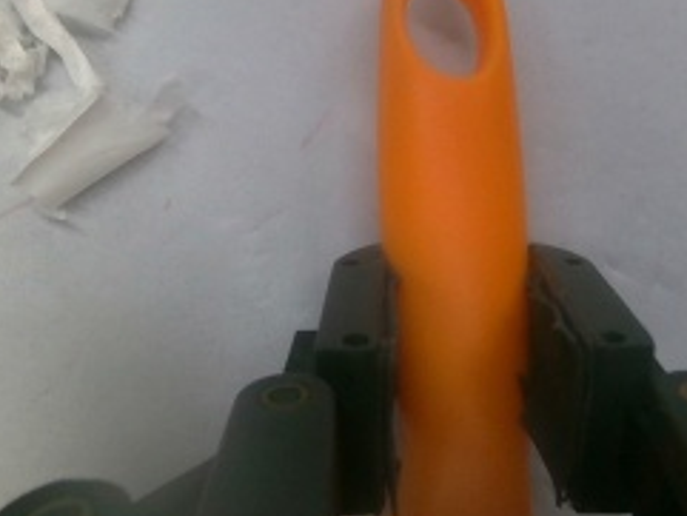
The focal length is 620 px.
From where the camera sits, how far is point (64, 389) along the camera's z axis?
0.357 feet

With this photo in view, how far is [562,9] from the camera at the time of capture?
0.411 ft

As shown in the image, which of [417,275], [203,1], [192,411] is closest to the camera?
[417,275]

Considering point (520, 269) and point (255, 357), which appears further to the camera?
point (255, 357)

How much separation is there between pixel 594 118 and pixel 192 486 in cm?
9.8

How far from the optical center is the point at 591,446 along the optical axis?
69 mm

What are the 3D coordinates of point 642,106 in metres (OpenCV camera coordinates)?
(0.060, -0.030, 0.119)

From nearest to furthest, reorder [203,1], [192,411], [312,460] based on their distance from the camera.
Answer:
1. [312,460]
2. [192,411]
3. [203,1]

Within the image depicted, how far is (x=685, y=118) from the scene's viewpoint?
119mm

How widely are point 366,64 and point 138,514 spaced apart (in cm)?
9.1

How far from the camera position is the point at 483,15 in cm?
9.7

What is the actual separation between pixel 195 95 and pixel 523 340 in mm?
78

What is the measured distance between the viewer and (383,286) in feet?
0.270

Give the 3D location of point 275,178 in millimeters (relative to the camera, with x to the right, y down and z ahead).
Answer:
(-12, -15, 117)

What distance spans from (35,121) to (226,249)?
4.3cm

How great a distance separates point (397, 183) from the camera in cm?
8.9

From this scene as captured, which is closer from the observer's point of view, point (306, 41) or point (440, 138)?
point (440, 138)

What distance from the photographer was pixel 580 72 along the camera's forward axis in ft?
0.399

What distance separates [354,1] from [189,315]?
0.232ft

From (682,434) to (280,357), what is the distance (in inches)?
2.67

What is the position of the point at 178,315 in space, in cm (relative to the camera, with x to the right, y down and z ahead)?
(-2.9, 1.0, 11.2)

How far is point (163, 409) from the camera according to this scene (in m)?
0.108

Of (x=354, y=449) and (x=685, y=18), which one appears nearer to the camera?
(x=354, y=449)
